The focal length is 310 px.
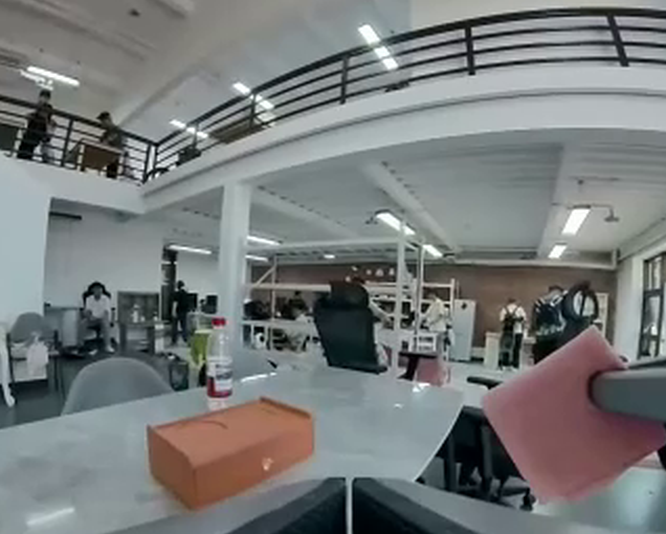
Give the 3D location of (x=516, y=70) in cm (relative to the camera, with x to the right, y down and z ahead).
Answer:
(135.8, -156.1, 209.7)

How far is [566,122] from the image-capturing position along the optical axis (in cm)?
194.4

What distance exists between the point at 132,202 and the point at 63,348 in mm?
2410

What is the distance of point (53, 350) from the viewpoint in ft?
7.587

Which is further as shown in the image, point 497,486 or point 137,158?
point 137,158

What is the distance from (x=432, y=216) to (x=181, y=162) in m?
3.963

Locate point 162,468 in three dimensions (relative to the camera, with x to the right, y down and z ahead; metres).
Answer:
(-0.257, 0.285, 0.374)

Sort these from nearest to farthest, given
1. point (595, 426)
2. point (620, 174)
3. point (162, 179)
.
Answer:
point (595, 426), point (620, 174), point (162, 179)

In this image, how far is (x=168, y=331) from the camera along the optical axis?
508.1cm

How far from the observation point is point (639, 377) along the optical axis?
135 mm

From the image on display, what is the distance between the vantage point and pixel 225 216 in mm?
3662

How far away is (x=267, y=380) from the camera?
100.9 cm

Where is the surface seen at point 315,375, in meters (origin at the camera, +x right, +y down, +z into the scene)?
(-0.068, 0.401, 1.120)

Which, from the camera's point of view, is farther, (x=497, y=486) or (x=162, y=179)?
(x=162, y=179)

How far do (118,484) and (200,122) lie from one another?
192.34 inches

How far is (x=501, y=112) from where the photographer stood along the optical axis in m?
2.206

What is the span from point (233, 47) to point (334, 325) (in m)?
4.165

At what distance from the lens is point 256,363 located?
1164mm

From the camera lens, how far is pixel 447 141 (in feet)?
8.225

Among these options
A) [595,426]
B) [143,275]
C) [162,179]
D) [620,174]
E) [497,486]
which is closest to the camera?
[595,426]

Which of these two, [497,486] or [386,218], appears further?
[386,218]

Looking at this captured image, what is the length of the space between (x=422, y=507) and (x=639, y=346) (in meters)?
6.924

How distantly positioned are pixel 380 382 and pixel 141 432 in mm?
786
